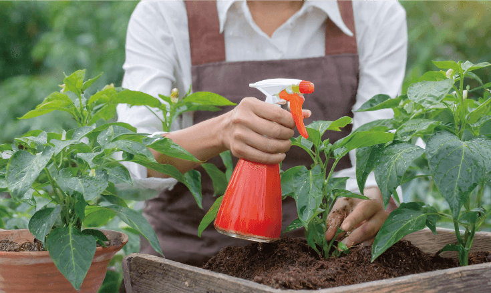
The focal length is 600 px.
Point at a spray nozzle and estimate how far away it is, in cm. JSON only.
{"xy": [288, 95], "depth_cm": 77.7}
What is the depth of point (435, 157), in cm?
73.3
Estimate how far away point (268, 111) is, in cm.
79.4
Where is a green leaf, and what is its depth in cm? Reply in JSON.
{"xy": [401, 225], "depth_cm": 78.2}
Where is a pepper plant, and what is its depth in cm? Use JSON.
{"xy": [316, 182], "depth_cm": 77.5}
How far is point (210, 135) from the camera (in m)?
0.936
